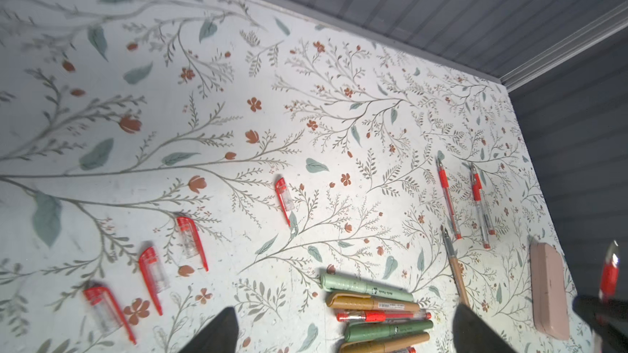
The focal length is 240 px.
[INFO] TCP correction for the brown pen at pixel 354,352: 1.2 centimetres to the right and 18.3 centimetres down
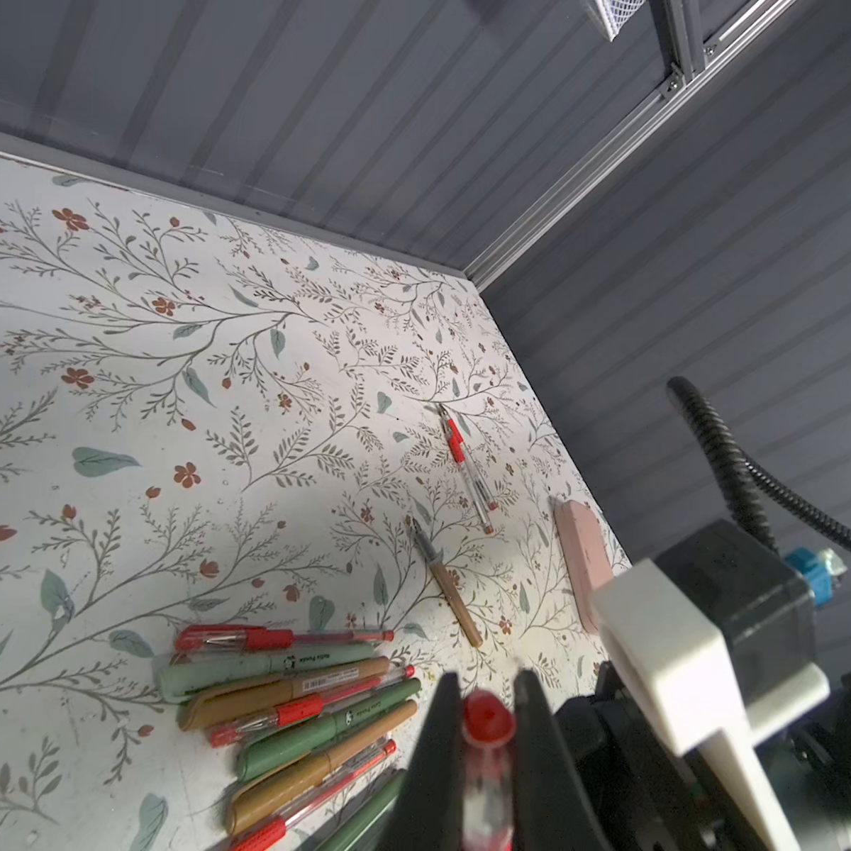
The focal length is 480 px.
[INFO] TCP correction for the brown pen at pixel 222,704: 13.9 centimetres to the left and 15.1 centimetres down
